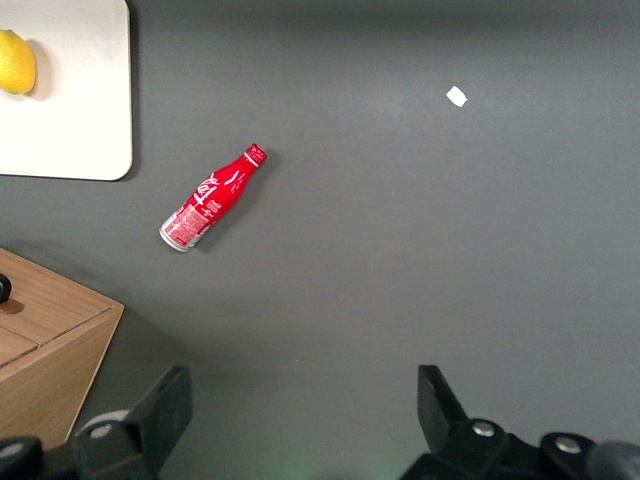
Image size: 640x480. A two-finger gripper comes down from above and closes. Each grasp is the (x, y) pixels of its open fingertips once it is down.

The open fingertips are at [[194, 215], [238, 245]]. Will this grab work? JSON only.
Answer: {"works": false, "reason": "finger_hits_object"}

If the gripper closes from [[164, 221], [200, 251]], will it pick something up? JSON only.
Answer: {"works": false, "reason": "off_balance"}

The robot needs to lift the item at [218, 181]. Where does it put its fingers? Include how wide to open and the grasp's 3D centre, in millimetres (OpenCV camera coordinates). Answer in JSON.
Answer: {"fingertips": [[199, 178], [235, 214]], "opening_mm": 72, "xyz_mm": [-156, -64, 561]}

